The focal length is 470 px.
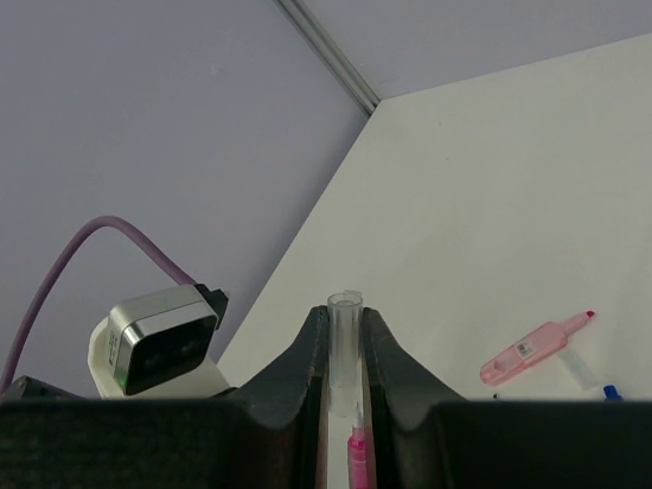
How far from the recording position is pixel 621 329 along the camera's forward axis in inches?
14.82

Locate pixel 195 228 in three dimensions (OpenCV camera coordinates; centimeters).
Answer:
(-21.1, -2.5, 76.6)

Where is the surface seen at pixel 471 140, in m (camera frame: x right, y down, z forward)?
(0.214, -0.152, 0.676)

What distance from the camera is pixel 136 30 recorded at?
2.287 ft

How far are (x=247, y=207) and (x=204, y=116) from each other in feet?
0.531

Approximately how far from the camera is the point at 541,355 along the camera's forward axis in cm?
40.2

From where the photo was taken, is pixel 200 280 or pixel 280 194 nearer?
pixel 200 280

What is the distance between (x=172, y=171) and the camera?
738 mm

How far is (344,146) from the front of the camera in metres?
0.943

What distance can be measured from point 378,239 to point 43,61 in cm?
50.6

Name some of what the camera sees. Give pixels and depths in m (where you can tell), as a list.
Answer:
- dark blue pen [608, 389]: 0.350 m
- clear pen cap [345, 338]
- pink highlighter [537, 347]: 0.405 m

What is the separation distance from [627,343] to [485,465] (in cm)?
41.9

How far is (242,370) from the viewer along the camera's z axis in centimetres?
71.0

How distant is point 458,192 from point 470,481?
0.625 metres

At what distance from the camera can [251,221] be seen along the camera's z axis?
2.712 ft

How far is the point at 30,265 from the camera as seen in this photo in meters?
0.633

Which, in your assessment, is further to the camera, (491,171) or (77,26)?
(77,26)

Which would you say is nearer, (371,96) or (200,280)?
(200,280)
